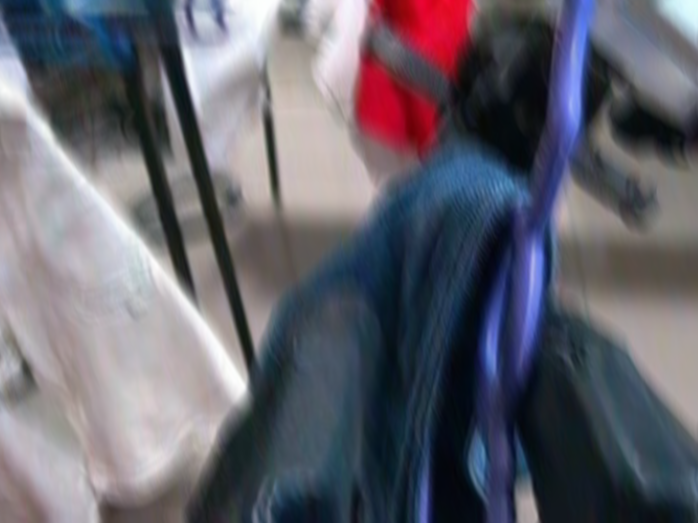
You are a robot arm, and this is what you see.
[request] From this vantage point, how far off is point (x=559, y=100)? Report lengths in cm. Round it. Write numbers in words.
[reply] Eight centimetres.
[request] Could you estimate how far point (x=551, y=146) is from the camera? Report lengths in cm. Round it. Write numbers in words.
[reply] Eight centimetres.
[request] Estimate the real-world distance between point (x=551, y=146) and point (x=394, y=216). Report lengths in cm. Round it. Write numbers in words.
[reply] Four centimetres.
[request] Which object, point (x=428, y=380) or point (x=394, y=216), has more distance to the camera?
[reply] Point (x=394, y=216).
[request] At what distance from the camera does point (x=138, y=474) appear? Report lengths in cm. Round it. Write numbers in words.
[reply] Sixty-six centimetres.
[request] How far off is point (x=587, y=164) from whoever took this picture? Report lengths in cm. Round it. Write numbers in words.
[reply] Eighteen centimetres.
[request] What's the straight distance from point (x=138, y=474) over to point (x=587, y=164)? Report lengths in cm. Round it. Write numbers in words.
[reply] Sixty-three centimetres.
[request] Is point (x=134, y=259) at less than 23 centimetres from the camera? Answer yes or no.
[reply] No.
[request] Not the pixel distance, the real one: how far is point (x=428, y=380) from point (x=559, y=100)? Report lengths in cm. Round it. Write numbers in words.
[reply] Five centimetres.
